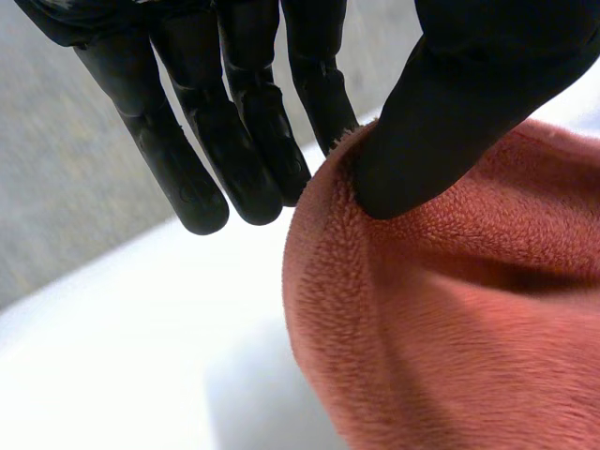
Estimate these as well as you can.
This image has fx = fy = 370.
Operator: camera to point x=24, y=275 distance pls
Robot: approximately 0.588 m
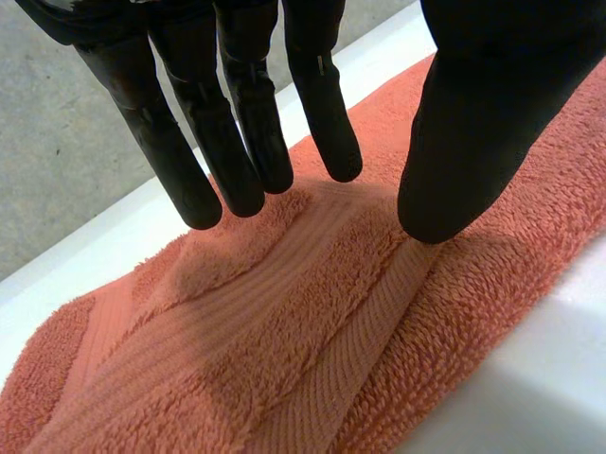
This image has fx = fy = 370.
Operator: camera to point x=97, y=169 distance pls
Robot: approximately 0.542 m
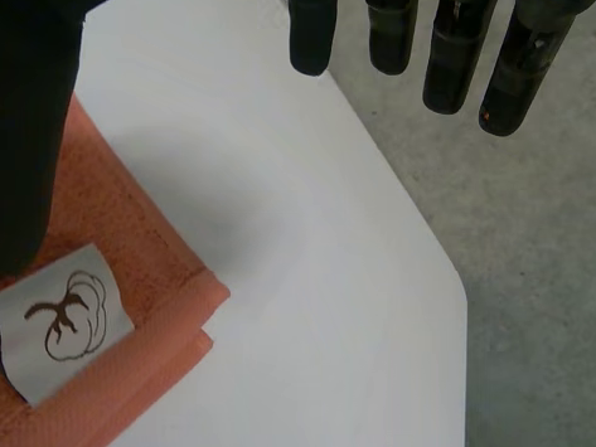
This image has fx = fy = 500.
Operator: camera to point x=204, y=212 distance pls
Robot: approximately 0.256 m
